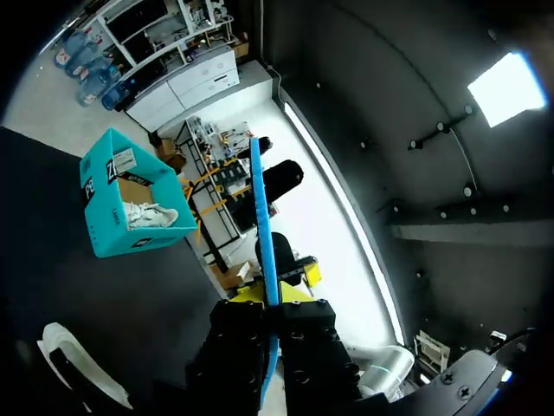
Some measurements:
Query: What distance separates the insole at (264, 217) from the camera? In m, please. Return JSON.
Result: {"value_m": 0.10}
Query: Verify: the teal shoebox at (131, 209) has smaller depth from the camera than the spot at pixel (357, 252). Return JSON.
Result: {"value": true}
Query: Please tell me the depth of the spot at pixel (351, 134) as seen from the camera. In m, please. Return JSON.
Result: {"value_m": 3.03}
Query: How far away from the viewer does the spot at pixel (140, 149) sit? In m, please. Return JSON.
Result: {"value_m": 0.44}
